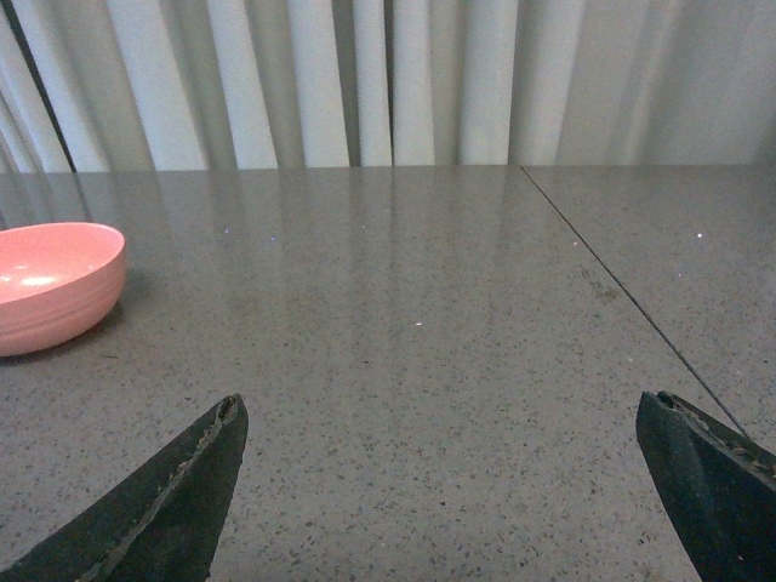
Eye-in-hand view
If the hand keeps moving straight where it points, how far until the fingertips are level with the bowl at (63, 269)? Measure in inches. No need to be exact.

11

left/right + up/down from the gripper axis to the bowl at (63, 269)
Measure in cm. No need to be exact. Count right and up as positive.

(-27, -10)

